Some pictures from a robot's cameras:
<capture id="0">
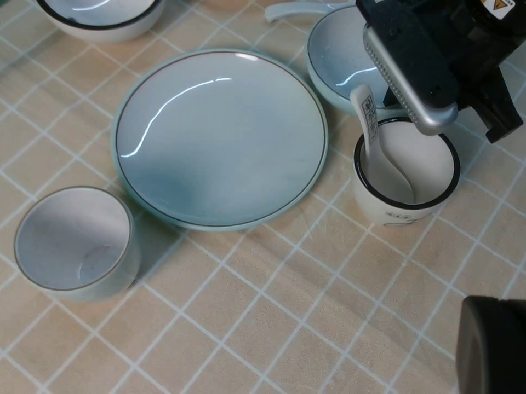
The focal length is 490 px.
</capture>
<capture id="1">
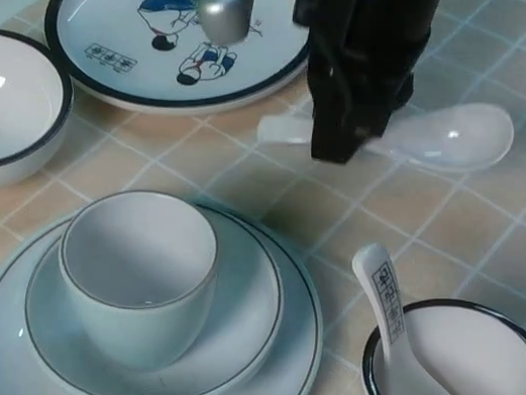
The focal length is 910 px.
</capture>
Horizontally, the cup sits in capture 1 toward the left.
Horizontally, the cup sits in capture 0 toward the left.
